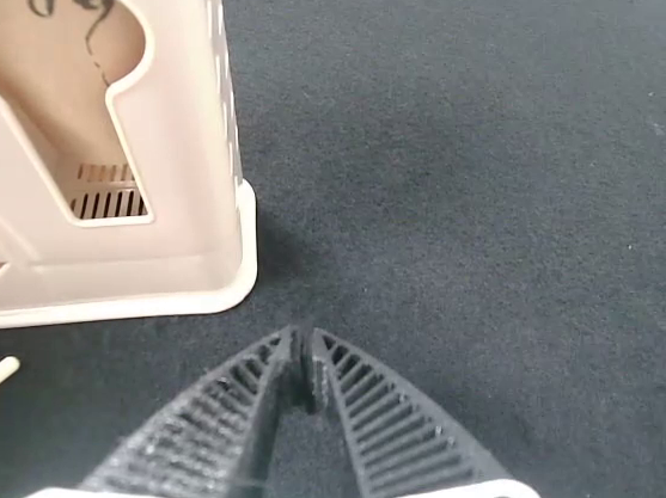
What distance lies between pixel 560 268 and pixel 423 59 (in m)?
0.14

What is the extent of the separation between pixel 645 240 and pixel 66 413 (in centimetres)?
23.5

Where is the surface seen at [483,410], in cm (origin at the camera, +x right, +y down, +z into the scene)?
(5.2, 5.6, 18.9)

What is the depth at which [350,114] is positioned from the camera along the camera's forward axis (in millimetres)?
271

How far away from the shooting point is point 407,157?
0.840ft

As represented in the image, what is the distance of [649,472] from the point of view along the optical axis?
0.594ft

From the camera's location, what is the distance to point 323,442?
18.1cm

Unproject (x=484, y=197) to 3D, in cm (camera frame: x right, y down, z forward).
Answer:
(6.8, -2.3, 24.3)

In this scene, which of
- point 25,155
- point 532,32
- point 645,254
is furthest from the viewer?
point 532,32

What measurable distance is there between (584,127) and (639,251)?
0.07 meters

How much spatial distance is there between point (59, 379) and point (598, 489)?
0.18m

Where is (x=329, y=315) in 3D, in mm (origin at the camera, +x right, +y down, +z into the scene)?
(-1, 26, 208)

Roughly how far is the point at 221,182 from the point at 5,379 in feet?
0.34

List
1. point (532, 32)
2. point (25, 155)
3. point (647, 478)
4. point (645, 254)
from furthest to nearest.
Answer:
1. point (532, 32)
2. point (645, 254)
3. point (647, 478)
4. point (25, 155)

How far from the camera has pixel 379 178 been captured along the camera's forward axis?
0.25 m

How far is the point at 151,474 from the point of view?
8.4 centimetres

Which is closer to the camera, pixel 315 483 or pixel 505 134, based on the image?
pixel 315 483

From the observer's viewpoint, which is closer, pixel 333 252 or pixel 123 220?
pixel 123 220

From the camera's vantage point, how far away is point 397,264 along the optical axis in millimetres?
222

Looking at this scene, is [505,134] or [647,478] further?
[505,134]

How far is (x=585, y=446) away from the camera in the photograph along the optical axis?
18.5 centimetres

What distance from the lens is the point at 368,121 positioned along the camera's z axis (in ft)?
0.88

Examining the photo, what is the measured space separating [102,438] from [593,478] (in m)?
0.16
